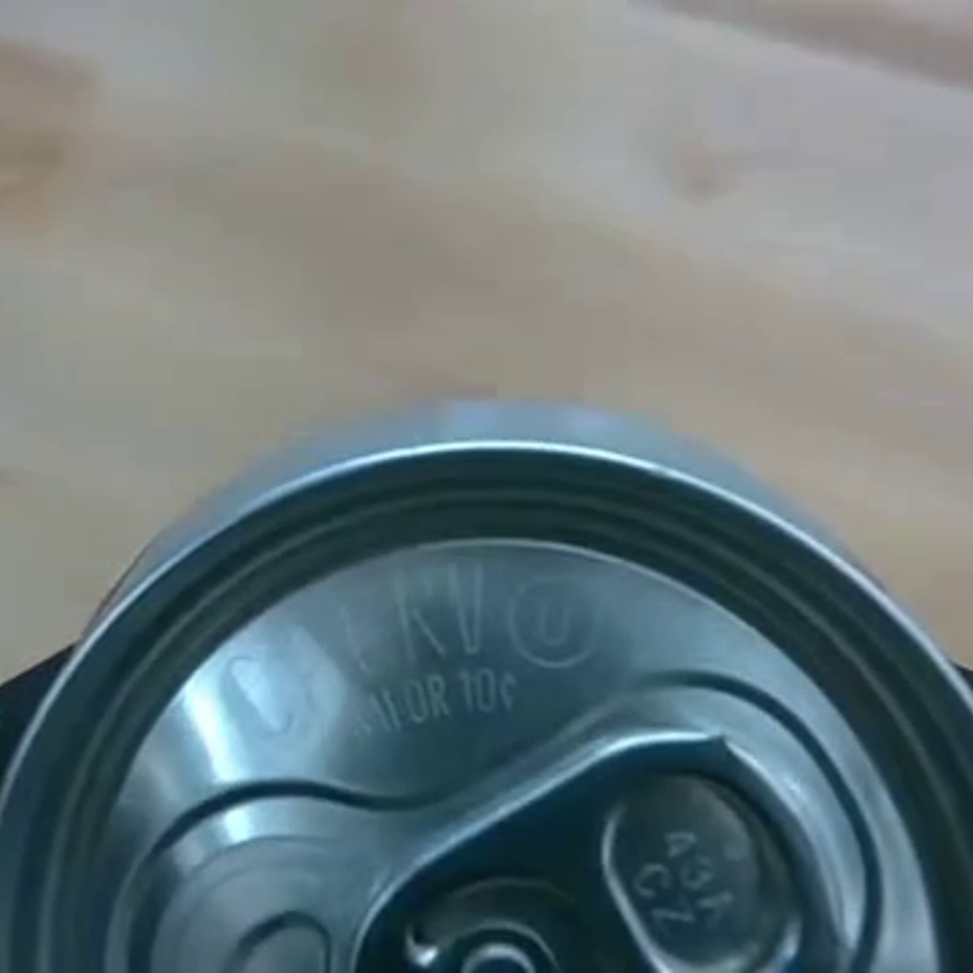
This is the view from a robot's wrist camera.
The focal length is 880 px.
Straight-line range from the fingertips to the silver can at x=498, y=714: 4.4 cm.
